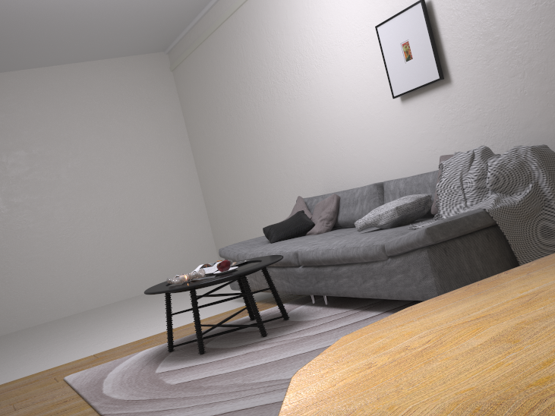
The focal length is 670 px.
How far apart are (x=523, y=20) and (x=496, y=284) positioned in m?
3.95

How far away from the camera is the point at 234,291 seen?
6879 millimetres

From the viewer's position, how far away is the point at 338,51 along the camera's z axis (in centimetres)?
577

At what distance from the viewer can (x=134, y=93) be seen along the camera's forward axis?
364 inches

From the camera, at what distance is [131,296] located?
898 cm

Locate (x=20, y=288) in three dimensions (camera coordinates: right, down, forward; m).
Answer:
(-3.20, 0.99, 8.40)

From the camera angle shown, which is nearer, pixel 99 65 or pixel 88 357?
pixel 88 357

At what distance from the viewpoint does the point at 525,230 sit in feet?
12.1

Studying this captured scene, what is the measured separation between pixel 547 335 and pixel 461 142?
4.56 m

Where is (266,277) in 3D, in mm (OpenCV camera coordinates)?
(-71, 464, 4511)

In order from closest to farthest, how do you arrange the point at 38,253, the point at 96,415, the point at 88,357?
the point at 96,415 < the point at 88,357 < the point at 38,253

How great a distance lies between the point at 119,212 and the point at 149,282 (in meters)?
1.02

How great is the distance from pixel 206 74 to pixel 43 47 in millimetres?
1959

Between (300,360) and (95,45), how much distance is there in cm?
619

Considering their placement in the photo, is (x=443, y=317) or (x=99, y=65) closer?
(x=443, y=317)

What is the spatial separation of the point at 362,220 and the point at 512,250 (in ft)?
3.67

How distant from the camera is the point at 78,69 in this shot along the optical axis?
8947 millimetres

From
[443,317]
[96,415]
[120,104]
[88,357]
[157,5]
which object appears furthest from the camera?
[120,104]

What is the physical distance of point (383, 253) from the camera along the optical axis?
12.5 ft

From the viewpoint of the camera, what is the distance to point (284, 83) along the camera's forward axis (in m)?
6.73

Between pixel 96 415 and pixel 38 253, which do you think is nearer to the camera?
pixel 96 415

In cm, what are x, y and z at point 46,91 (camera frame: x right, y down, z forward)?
(-301, -152, 875)

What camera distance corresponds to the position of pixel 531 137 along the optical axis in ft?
13.6
